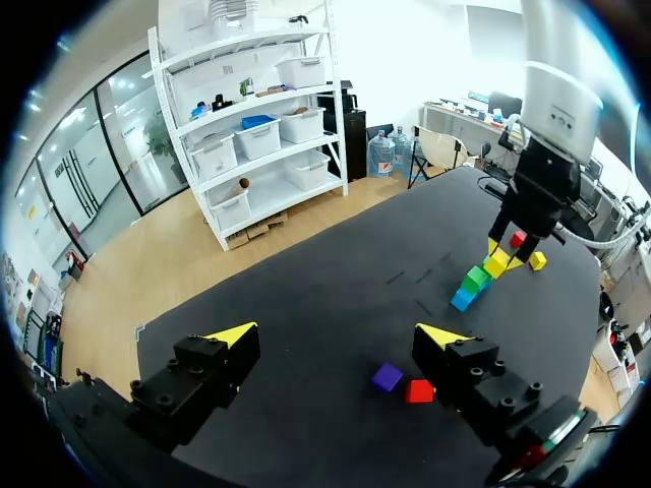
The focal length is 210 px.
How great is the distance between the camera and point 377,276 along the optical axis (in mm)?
373

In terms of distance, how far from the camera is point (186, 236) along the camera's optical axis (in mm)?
1680

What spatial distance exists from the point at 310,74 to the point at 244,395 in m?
1.547

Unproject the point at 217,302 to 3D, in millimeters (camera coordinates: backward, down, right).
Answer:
(-350, 101, -222)

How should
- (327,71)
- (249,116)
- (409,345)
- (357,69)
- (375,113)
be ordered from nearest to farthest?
(409,345) → (327,71) → (249,116) → (357,69) → (375,113)

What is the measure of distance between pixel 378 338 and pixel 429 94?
305.8cm

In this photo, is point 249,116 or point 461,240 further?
point 249,116

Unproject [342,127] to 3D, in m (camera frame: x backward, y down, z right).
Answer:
(-1.445, -0.920, 0.053)

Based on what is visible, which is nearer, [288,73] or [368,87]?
[288,73]

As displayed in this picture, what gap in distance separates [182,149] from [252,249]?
86.9cm

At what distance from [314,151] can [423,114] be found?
1727mm

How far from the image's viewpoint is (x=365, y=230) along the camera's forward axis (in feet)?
1.504

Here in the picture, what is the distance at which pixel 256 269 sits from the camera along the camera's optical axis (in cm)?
40.1

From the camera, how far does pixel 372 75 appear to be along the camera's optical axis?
1699mm

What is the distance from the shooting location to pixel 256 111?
136.6cm

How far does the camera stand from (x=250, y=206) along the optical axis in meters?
1.554

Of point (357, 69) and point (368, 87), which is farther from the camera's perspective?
point (368, 87)

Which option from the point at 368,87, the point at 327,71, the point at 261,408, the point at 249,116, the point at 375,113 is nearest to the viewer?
the point at 261,408

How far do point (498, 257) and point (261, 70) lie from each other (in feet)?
6.107

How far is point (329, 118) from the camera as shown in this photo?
147.9 cm

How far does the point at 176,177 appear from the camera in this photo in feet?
7.812

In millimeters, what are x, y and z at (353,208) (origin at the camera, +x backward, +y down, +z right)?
(-1735, -325, 149)

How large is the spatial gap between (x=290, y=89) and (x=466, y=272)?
1393mm
